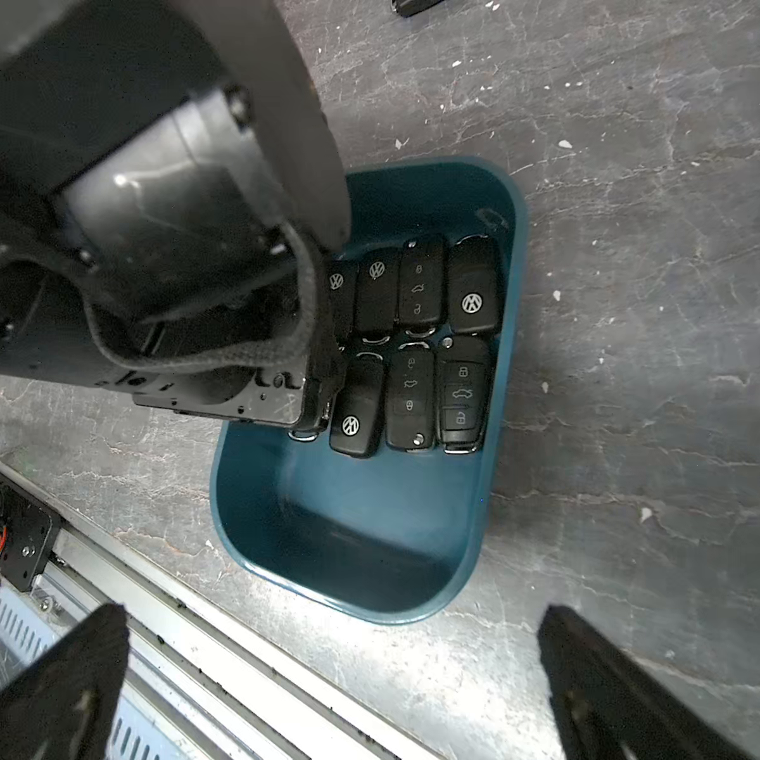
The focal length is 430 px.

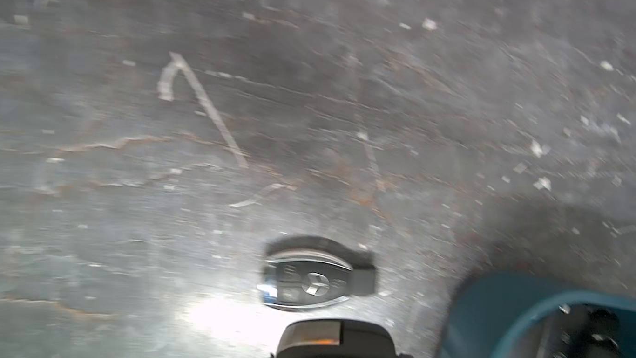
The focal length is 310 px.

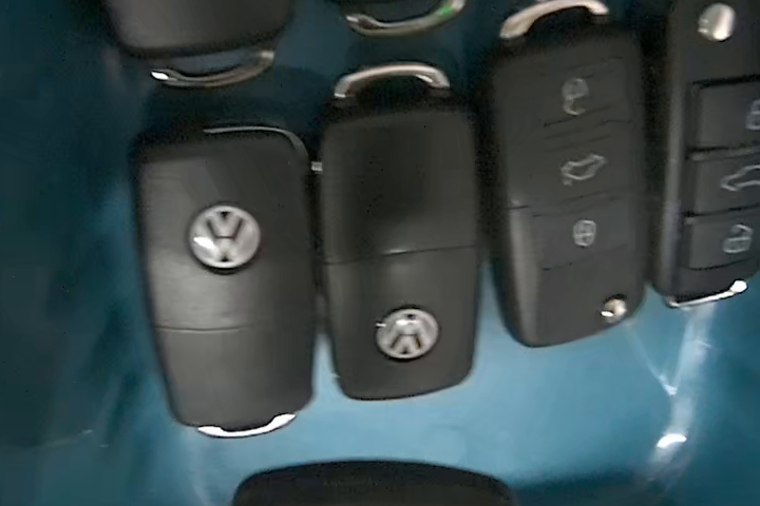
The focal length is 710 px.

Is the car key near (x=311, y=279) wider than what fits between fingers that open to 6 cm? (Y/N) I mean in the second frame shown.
N
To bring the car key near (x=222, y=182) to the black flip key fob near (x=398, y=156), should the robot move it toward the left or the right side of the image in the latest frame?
Right
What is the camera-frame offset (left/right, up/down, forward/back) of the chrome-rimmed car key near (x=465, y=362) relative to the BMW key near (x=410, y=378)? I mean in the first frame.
Right by 3.1 cm, up by 0.9 cm and back by 1.7 cm
